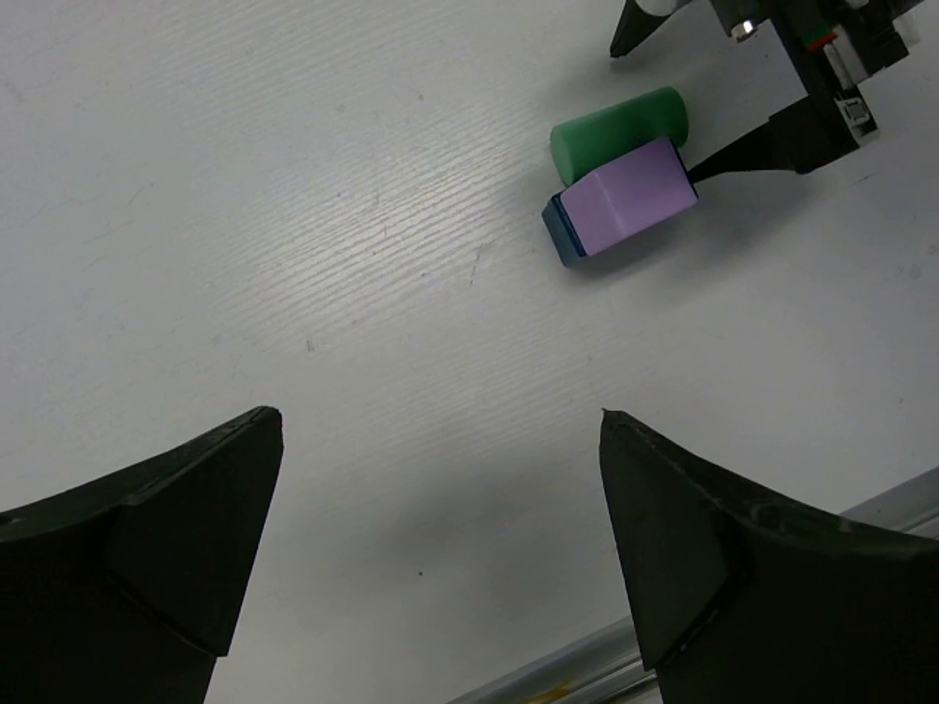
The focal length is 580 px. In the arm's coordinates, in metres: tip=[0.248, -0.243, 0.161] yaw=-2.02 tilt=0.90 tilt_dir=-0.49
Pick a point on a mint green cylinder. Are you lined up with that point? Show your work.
Mint green cylinder: at (597, 138)
Spot straight below the gripper: (435, 392)
Offset right in the picture ≈ 0.075 m
Offset up in the picture ≈ 0.118 m
Picture right, in the arm's axes = (cos(yaw), sin(yaw)) = (cos(-2.02), sin(-2.02)) = (-0.434, -0.901)
Picture up, in the arm's axes = (-sin(yaw), cos(yaw)) = (0.901, -0.434)
Move = offset right × picture right + offset up × picture up = 0.075 × (-0.434, -0.901) + 0.118 × (0.901, -0.434) = (0.074, -0.119) m
New position = tip + move = (0.248, -0.243) + (0.074, -0.119) = (0.322, -0.362) m
Distance to move = √(0.074² + (-0.119)²) = 0.140 m
Lined up (within 0.02 m)? 0.140 ≥ 0.02, so no
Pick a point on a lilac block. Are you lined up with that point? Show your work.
Lilac block: at (640, 189)
Spot straight below the gripper: (435, 392)
Offset right in the picture ≈ 0.081 m
Offset up in the picture ≈ 0.083 m
Picture right, in the arm's axes = (cos(yaw), sin(yaw)) = (cos(-2.02), sin(-2.02)) = (-0.434, -0.901)
Picture up, in the arm's axes = (-sin(yaw), cos(yaw)) = (0.901, -0.434)
Move = offset right × picture right + offset up × picture up = 0.081 × (-0.434, -0.901) + 0.083 × (0.901, -0.434) = (0.040, -0.109) m
New position = tip + move = (0.248, -0.243) + (0.040, -0.109) = (0.288, -0.352) m
Distance to move = √(0.040² + (-0.109)²) = 0.116 m
Lined up (within 0.02 m)? 0.116 ≥ 0.02, so no
